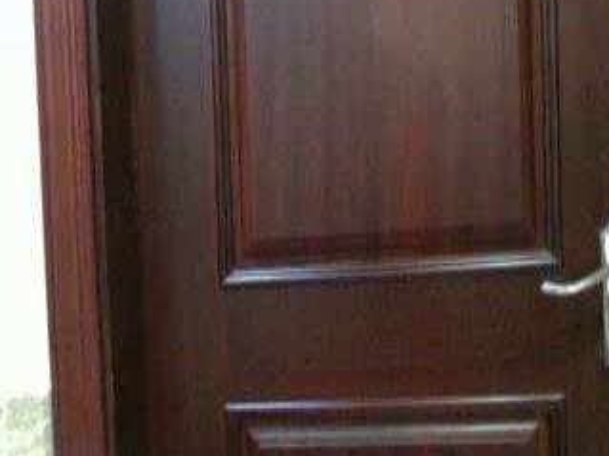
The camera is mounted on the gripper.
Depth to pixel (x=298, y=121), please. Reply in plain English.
Close to 83.4 centimeters.
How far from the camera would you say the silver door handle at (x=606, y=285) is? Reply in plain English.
That's 76.7 centimeters.
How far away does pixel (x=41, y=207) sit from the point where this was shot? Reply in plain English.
Roughly 77.4 centimeters.
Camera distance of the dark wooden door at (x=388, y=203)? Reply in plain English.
Roughly 81.5 centimeters.
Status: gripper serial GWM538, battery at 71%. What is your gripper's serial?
My gripper's serial is GWM538.
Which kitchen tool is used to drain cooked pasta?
A colander
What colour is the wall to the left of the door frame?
White
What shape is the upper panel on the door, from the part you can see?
The visible part of the upper panel looks rectangular.
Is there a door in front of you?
Yes, there is.
